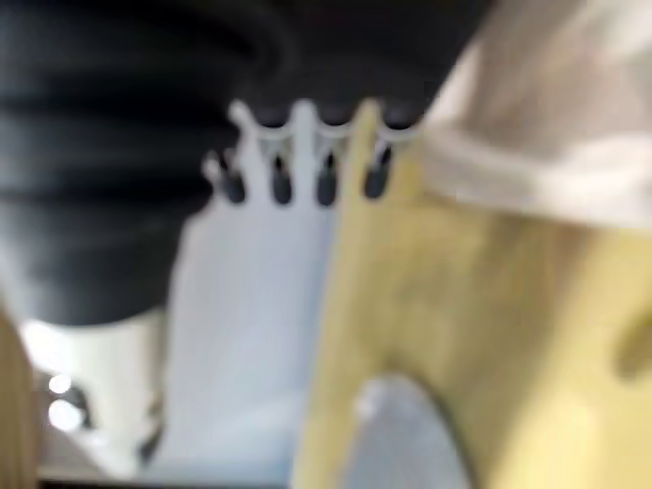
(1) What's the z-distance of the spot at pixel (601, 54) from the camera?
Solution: 5.1 inches or so.
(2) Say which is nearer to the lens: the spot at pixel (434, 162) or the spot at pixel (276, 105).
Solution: The spot at pixel (276, 105) is nearer the lens.
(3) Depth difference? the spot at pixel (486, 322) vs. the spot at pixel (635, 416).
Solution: Roughly 2.4 inches.
